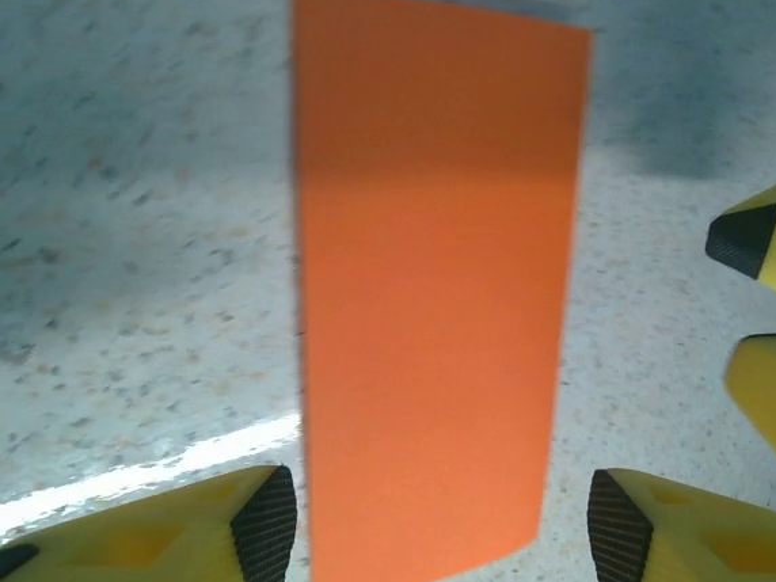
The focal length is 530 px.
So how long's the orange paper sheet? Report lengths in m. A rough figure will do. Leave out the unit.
0.20
